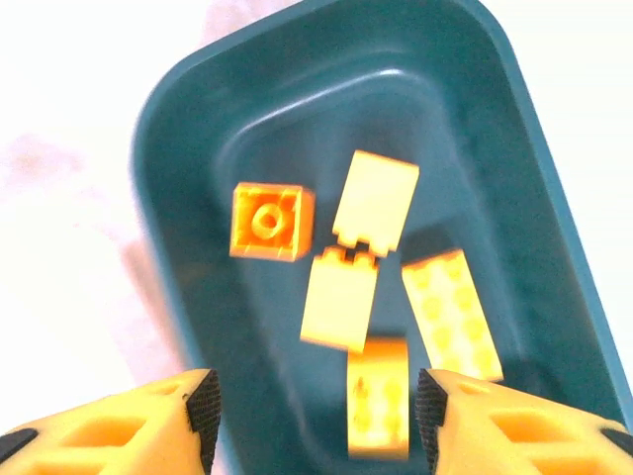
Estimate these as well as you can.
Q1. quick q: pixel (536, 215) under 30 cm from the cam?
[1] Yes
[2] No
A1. [1]

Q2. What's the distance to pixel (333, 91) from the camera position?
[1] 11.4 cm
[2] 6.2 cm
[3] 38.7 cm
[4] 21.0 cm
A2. [4]

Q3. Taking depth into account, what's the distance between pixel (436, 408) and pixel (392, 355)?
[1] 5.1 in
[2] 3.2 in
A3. [1]

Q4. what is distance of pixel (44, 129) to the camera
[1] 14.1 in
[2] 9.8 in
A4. [2]

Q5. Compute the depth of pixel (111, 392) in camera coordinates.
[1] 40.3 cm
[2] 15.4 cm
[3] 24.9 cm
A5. [3]

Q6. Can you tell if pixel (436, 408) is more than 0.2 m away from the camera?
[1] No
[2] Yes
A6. [1]

